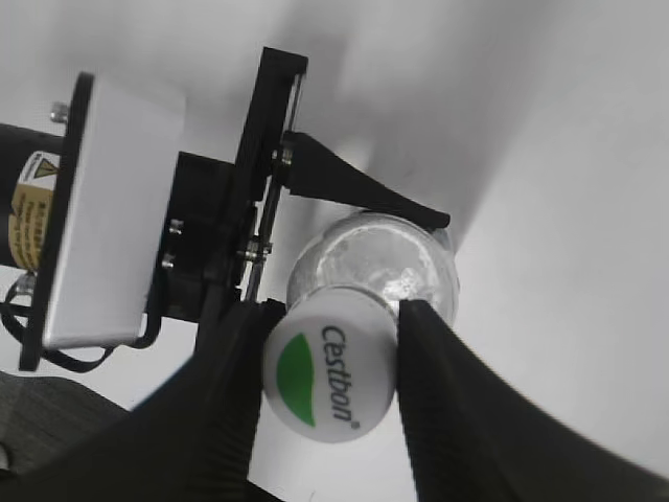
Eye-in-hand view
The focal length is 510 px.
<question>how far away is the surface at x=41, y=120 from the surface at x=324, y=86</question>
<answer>18.1 cm</answer>
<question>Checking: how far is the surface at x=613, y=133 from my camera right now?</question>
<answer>24.9 cm</answer>
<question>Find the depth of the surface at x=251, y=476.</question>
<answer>34.1 cm</answer>
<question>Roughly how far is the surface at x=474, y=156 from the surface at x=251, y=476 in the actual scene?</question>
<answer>24.9 cm</answer>
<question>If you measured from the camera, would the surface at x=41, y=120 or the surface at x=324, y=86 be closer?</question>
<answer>The surface at x=324, y=86</answer>
